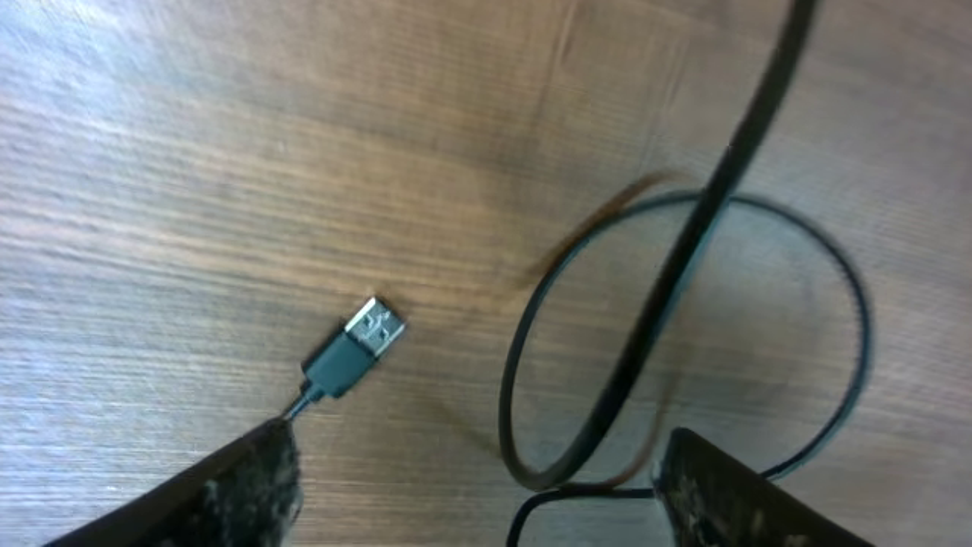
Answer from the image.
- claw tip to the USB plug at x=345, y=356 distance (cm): 6.4
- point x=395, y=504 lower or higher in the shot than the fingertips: lower
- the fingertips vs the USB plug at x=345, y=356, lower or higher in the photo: lower
